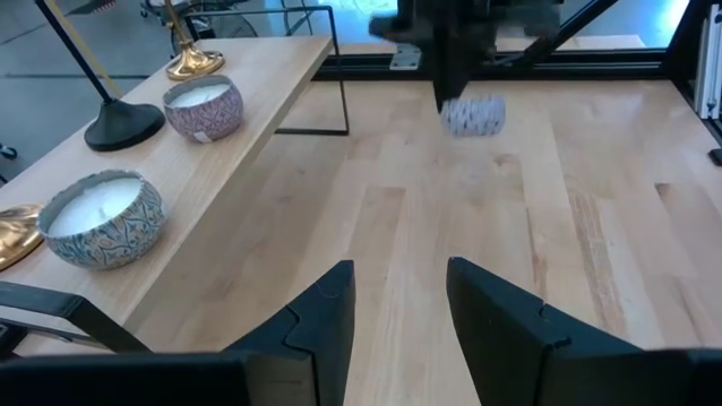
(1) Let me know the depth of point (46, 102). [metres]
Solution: approximately 2.865 m
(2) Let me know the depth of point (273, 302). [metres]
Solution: approximately 0.365 m
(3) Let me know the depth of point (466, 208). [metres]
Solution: approximately 0.427 m
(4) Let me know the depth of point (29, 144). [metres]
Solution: approximately 2.424 m
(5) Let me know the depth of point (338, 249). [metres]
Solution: approximately 0.405 m
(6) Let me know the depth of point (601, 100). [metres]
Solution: approximately 0.556 m
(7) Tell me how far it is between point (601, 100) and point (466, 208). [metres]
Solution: approximately 0.323 m
